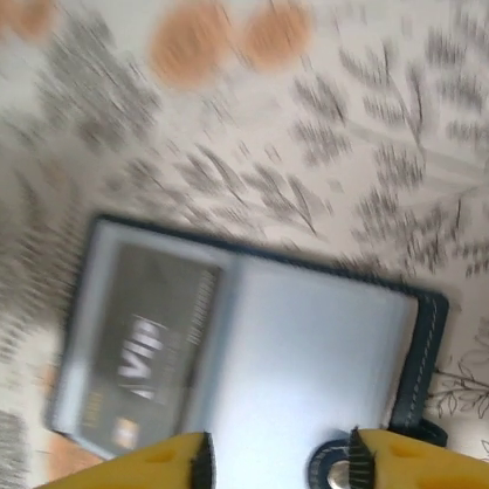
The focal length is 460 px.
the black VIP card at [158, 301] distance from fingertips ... 10.3 cm
